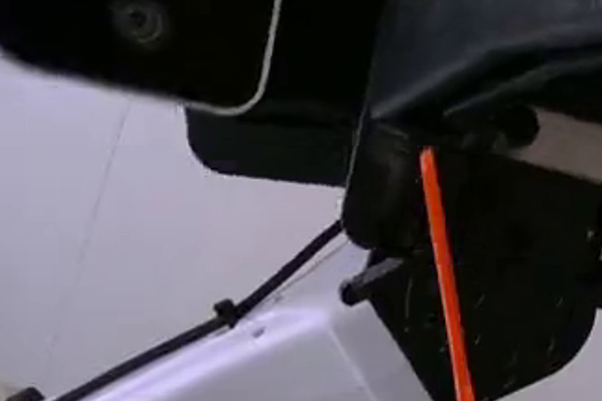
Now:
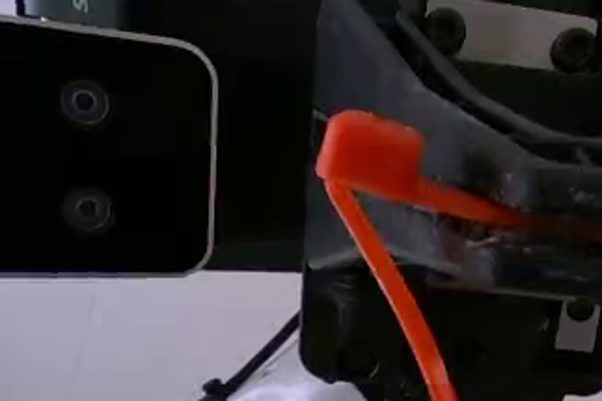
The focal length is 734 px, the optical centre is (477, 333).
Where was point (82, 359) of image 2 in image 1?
[77, 286]
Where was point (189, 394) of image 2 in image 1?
[184, 331]
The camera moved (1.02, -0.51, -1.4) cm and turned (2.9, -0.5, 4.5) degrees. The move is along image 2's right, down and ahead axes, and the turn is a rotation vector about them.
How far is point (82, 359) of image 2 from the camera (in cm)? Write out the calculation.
Same point in image 1: (77, 286)
Lens distortion: small
Without the rotation = (77, 286) rotated by (-2.9, 0.5, -4.5) degrees = (85, 354)
Shift in y = 354 - 359 = -5 px, too small to triangulate
Depth: about 77.4 cm
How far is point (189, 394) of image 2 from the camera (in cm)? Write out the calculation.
Same point in image 1: (184, 331)
Lens distortion: small
Without the rotation = (184, 331) rotated by (-2.9, 0.5, -4.5) degrees = (193, 391)
Shift in x = 193 - 189 = 4 px, too small to triangulate
Depth: about 79.6 cm
